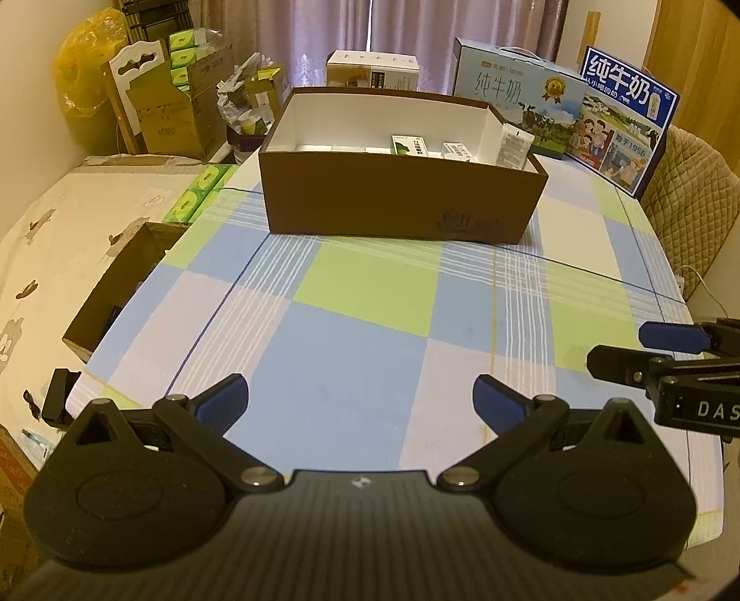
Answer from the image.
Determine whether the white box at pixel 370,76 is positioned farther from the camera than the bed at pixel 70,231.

No

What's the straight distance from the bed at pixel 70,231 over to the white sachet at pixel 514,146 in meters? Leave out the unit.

1.276

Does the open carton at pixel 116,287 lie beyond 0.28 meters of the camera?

Yes

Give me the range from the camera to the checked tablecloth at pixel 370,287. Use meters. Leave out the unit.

0.386

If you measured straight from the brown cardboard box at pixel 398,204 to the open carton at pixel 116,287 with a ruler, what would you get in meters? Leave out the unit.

0.610

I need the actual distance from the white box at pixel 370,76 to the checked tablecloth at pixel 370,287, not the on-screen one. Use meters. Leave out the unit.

0.456

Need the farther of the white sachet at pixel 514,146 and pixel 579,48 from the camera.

pixel 579,48

